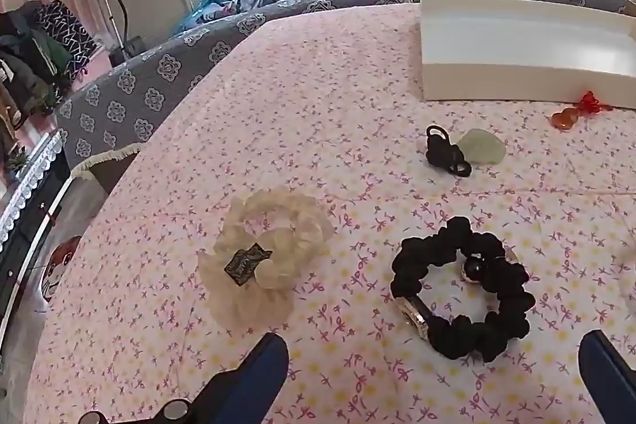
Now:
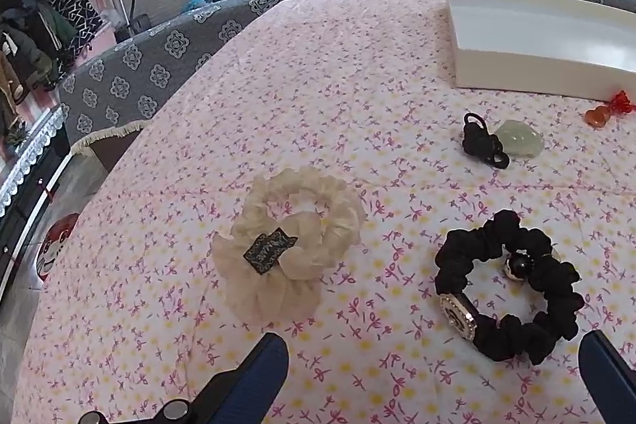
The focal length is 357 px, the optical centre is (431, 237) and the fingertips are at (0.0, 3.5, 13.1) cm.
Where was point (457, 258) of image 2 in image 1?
[411, 264]
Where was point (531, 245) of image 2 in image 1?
[484, 249]
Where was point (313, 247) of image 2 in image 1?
[282, 259]
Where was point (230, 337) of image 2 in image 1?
[215, 343]
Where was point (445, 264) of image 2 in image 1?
[400, 271]
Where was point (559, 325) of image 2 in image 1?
[504, 324]
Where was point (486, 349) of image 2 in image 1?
[441, 348]
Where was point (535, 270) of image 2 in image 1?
[488, 272]
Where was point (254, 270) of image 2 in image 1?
[234, 282]
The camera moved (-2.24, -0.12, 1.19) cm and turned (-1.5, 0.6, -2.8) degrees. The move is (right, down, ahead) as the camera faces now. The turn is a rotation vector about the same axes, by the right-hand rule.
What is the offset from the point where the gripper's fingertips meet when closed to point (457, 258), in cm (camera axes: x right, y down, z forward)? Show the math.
Same point in image 1: (411, 264)
Lens distortion: small
Corrected for the turn = (411, 264) rotated by (1.5, -0.6, 2.8) degrees = (406, 254)
Disparity in x = 406 − 457 = -51 px
Pixels from centre = 406 − 431 = -25 px
Depth = (focal length × move right − pixels from centre × move ahead) / disparity = (357 × (-2.24) − (-25) × 1.19) / (-51) = (-799.68 − (-29.75)) / (-51) = -769.93 / (-51) = 15.1 cm
Right of the camera = (x − centre x) × depth / focal length = (457 − 431) × 15.1 / 357 = 1.1 cm
Down from the camera = (y − centre y) × depth / focal length = (258 − 237) × 15.1 / 357 = 0.9 cm
From the fingertips = (right, down, depth) − fingertips = (1.1, 0.9, 15.1) − (0.0, 3.5, 13.1) = (1.1, -2.6, 2.0) cm
If I closed now, would that point be between the fingertips? no
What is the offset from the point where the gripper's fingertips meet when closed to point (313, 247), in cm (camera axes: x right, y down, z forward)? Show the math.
Same point in image 1: (282, 259)
Lens distortion: too large to triangulate
Estimated depth ≈ 15.0 cm
Right of the camera ≈ -5.2 cm
Down from the camera ≈ 0.4 cm
From the fingertips = (right, down, depth) − fingertips = (-5.2, 0.4, 15.0) − (0.0, 3.5, 13.1) = (-5.2, -3.1, 1.9) cm
If I closed now, would that point be between the fingertips? no
